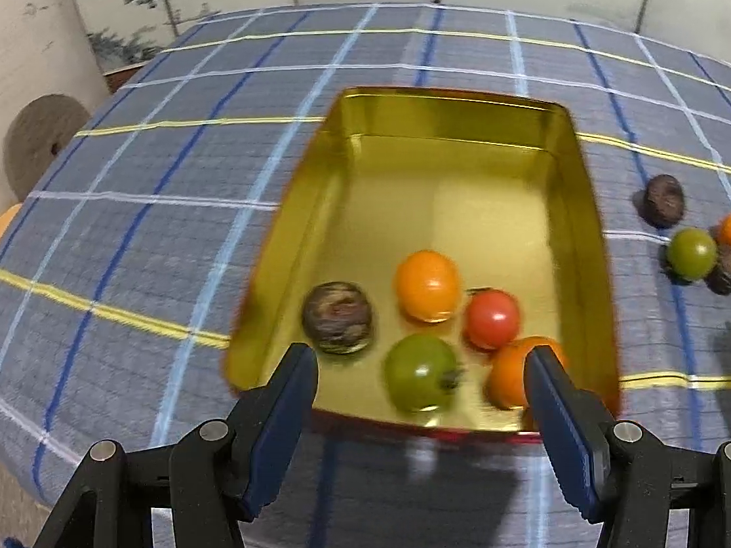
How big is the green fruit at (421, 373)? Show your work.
Real span ≈ 3.6 cm
Edge pixels: (412, 334), (429, 409)
Span in the image = sqrt((429 - 412)^2 + (409 - 334)^2) = 77 px
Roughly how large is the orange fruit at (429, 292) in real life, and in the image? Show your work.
Real span ≈ 3.9 cm
Edge pixels: (417, 251), (438, 322)
Span in the image = sqrt((438 - 417)^2 + (322 - 251)^2) = 74 px
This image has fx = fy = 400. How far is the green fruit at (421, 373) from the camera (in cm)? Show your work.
Depth = focal length * real span / span in the image = 400 * 3.6 / 77 = 18.7 cm
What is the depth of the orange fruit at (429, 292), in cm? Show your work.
Depth = focal length * real span / span in the image = 400 * 3.9 / 74 = 21.1 cm
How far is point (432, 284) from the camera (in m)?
0.205
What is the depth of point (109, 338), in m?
0.211
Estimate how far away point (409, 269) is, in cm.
21.1
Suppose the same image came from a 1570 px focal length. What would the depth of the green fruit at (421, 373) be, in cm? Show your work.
Depth = focal length * real span / span in the image = 1570 * 3.6 / 77 = 73.4 cm
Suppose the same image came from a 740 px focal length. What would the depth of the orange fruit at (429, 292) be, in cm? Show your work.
Depth = focal length * real span / span in the image = 740 * 3.9 / 74 = 39.0 cm
